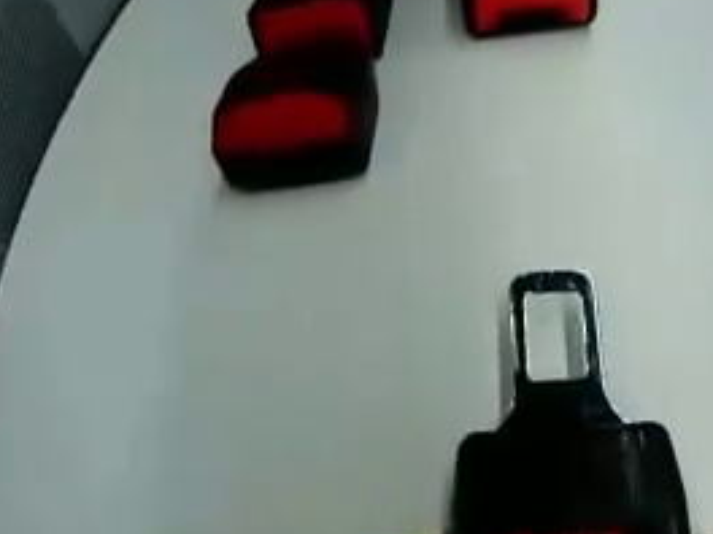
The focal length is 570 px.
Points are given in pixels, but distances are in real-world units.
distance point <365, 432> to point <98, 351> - 0.104 m
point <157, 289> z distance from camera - 0.193 m
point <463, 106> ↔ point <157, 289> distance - 0.125 m
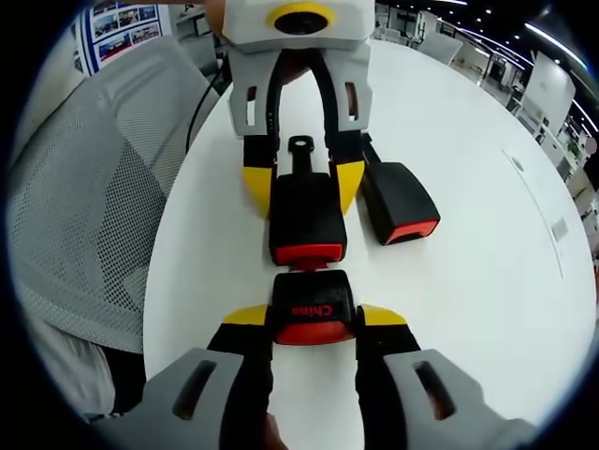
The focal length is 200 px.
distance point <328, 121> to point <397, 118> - 0.203 m
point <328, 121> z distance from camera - 0.128 m
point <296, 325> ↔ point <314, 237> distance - 0.056 m
